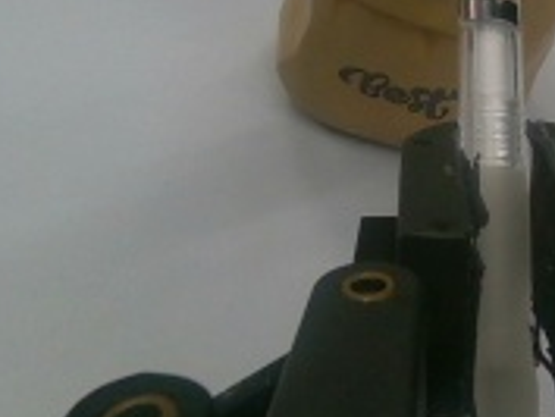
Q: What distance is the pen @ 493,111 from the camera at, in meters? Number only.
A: 0.102
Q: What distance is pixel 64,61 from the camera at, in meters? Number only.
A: 0.239
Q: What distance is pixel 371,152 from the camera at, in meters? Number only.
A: 0.221
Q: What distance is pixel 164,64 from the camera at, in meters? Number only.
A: 0.239
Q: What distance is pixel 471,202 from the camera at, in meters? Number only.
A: 0.088
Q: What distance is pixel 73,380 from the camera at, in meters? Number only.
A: 0.188
